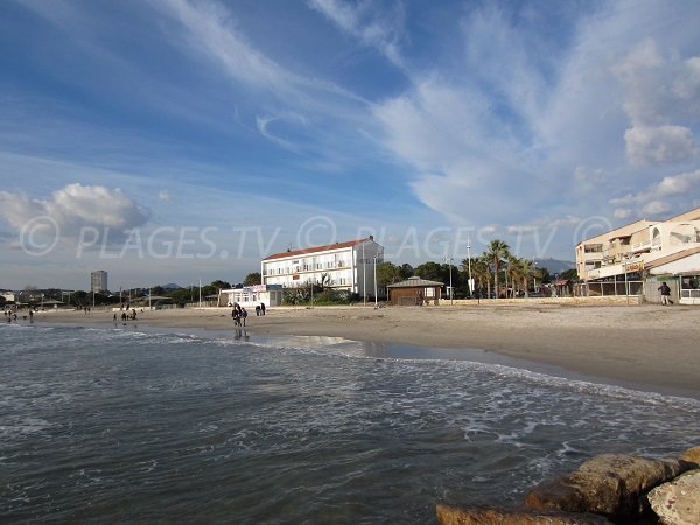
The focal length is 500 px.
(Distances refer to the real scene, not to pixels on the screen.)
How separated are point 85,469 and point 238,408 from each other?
3.76 m

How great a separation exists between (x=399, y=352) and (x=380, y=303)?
119 feet

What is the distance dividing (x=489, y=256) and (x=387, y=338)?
45.1 meters

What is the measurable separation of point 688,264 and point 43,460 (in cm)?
4095

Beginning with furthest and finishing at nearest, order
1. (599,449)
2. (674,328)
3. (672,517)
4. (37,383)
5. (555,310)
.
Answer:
(555,310), (674,328), (37,383), (599,449), (672,517)

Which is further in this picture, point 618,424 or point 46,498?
point 618,424

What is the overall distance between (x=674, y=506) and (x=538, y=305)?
119ft

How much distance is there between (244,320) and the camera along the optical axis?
40094 mm

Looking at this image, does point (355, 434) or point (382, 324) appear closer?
point (355, 434)

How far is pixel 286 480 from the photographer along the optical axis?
636cm

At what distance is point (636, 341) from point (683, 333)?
2282 mm

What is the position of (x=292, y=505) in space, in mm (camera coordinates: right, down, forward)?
(-643, 2709, 5578)

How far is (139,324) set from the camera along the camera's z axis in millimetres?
54031

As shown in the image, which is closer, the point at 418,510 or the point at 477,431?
the point at 418,510

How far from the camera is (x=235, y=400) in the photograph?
11.3 meters

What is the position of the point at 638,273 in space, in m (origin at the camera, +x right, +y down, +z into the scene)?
(26.90, 1.03, 46.66)

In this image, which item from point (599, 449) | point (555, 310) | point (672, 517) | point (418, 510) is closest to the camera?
point (672, 517)

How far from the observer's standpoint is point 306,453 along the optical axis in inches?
292

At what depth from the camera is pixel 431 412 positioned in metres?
9.82

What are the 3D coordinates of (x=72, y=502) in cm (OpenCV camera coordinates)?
(-324, 280, 585)

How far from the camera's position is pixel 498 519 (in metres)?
4.03

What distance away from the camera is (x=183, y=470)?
6785mm

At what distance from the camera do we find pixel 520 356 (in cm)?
1672
